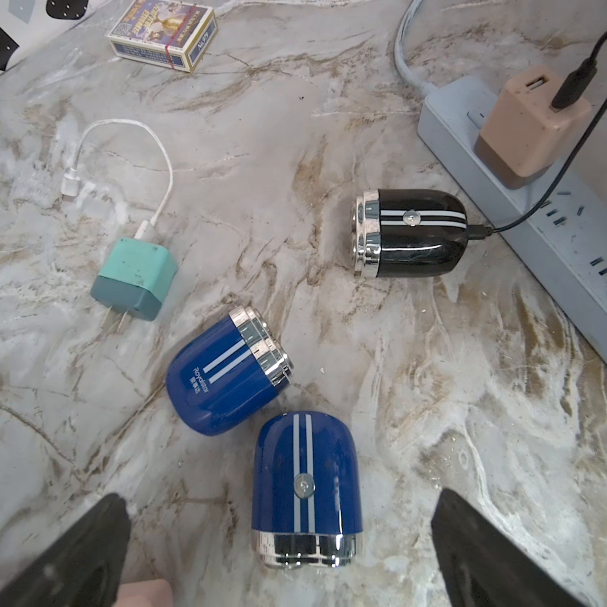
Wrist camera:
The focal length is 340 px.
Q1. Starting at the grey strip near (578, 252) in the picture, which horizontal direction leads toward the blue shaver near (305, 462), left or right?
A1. left

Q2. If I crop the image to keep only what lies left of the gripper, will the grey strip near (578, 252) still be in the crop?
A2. no

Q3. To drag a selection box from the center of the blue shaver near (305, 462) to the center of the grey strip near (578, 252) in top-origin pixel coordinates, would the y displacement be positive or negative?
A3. negative

